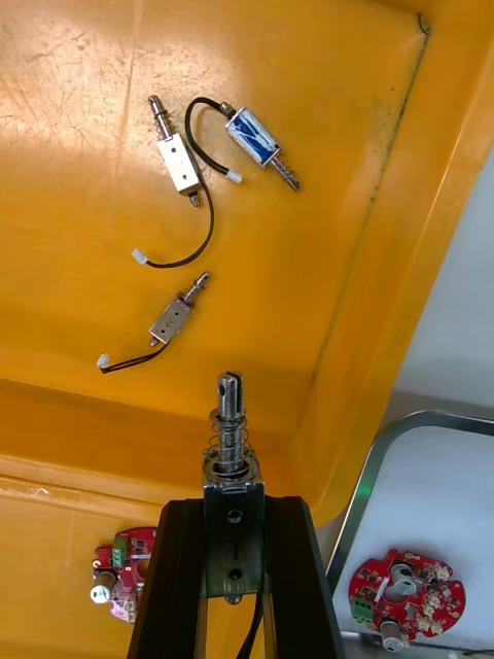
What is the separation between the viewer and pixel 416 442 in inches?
11.54

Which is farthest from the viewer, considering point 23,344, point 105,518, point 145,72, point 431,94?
point 105,518

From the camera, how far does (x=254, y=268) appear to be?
0.839 ft

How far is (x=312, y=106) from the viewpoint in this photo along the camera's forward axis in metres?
0.227

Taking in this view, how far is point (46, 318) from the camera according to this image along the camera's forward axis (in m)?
0.265

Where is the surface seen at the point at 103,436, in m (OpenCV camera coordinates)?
(-0.085, 0.074, 0.255)

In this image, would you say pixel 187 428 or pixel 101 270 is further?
pixel 187 428

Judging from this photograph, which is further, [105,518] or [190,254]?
[105,518]

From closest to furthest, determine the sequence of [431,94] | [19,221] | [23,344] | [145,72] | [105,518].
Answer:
[431,94] → [145,72] → [19,221] → [23,344] → [105,518]

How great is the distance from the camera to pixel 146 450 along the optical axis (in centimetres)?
25.2

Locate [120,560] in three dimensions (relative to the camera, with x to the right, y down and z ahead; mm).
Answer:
(-91, 190, 315)

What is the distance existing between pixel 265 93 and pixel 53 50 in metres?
0.118

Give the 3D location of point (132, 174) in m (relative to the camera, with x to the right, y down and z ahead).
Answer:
(-0.062, -0.085, 0.238)

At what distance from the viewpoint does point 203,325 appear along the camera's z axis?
0.879 ft

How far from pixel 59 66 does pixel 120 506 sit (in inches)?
9.84

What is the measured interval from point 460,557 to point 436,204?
0.305 m

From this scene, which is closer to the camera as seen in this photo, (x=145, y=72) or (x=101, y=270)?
(x=145, y=72)

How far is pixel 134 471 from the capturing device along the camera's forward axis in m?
0.233

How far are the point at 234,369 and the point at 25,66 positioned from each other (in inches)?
8.48

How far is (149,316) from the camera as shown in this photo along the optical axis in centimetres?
26.5

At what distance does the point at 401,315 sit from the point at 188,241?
0.131m

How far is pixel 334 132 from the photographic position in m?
0.231

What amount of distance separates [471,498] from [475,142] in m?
0.268
